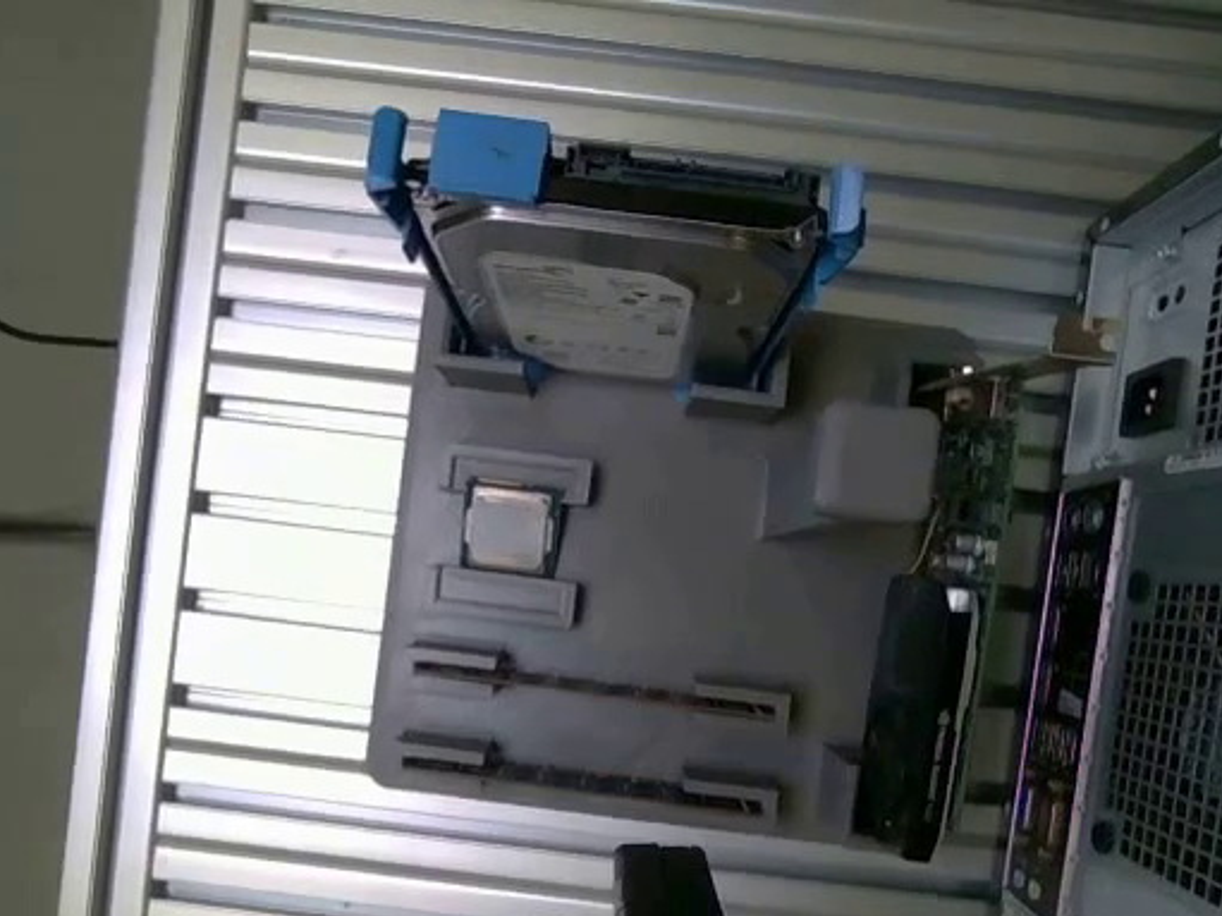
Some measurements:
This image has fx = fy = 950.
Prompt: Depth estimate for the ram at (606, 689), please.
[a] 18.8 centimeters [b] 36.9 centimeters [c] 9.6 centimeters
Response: b

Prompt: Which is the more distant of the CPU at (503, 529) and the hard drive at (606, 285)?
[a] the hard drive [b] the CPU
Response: b

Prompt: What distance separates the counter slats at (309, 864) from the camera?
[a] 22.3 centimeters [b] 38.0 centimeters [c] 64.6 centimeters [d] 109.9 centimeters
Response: b

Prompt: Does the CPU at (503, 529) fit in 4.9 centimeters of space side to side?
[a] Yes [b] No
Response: a

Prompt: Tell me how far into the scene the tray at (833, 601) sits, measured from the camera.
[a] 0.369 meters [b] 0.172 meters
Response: a

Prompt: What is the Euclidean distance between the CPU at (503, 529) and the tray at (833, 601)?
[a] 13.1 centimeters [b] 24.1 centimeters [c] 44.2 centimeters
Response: a

